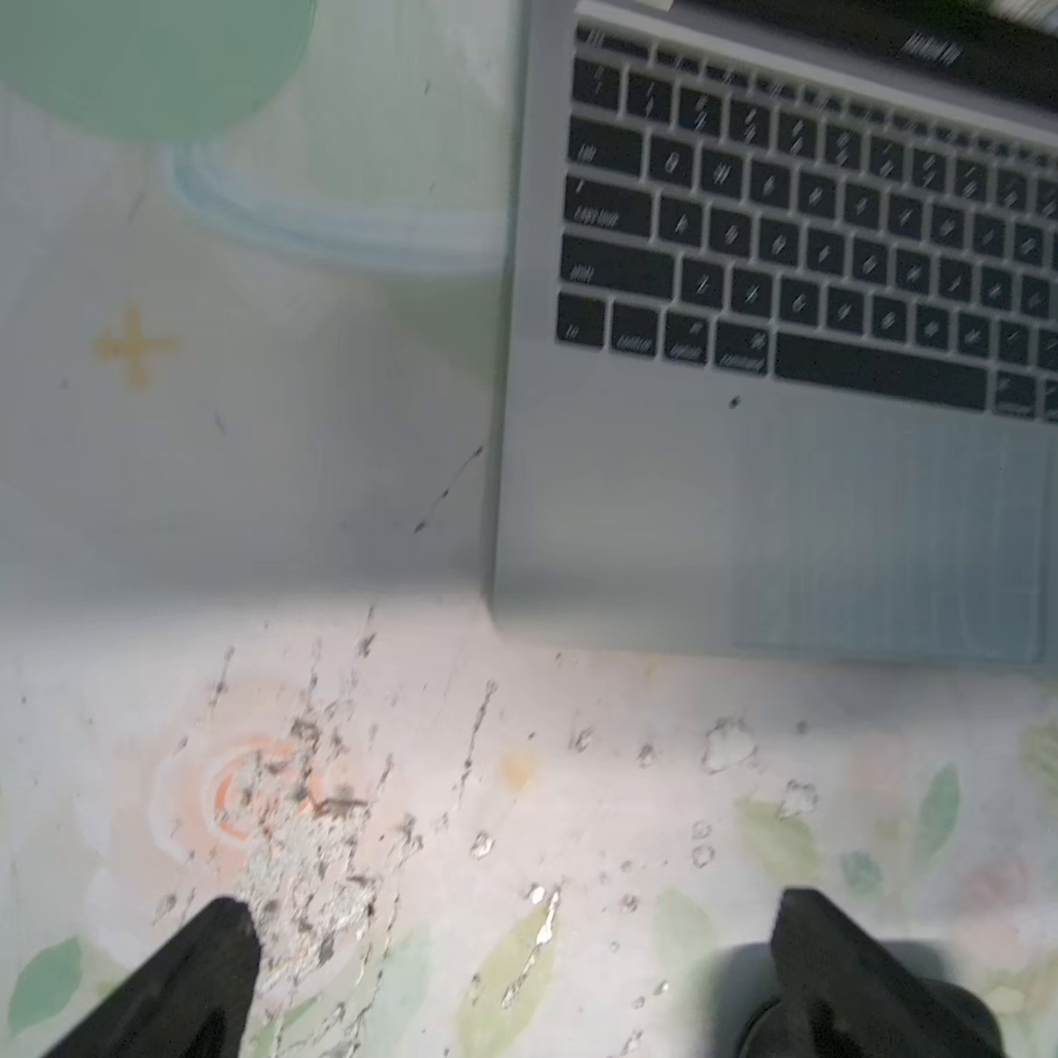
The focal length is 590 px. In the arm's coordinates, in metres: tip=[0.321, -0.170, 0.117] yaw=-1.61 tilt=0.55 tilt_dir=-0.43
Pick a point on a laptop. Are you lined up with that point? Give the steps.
Laptop: at (860, 368)
Where the gripper would land: (446, 742)
Offset right in the picture ≈ 0.151 m
Offset up in the picture ≈ 0.122 m
Picture right, in the arm's axes = (cos(yaw), sin(yaw)) = (cos(-1.61), sin(-1.61)) = (-0.039, -0.999)
Picture up, in the arm's axes = (-sin(yaw), cos(yaw)) = (0.999, -0.039)
Move = offset right × picture right + offset up × picture up = 0.151 × (-0.039, -0.999) + 0.122 × (0.999, -0.039) = (0.116, -0.156) m
Target = tip + move = (0.321, -0.170) + (0.116, -0.156) = (0.437, -0.326) m
Length of the move = √(0.116² + (-0.156)²) = 0.194 m
Lined up (within 0.02 m)? 0.194 ≥ 0.02, so no
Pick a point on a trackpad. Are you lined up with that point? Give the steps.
Trackpad: at (890, 531)
Where the gripper would land: (446, 742)
Offset right in the picture ≈ 0.165 m
Offset up in the picture ≈ 0.066 m
Picture right, in the arm's axes = (cos(yaw), sin(yaw)) = (cos(-1.61), sin(-1.61)) = (-0.039, -0.999)
Picture up, in the arm's axes = (-sin(yaw), cos(yaw)) = (0.999, -0.039)
Move = offset right × picture right + offset up × picture up = 0.165 × (-0.039, -0.999) + 0.066 × (0.999, -0.039) = (0.059, -0.167) m
Target = tip + move = (0.321, -0.170) + (0.059, -0.167) = (0.380, -0.337) m
Length of the move = √(0.059² + (-0.167)²) = 0.177 m
Lined up (within 0.02 m)? 0.177 ≥ 0.02, so no
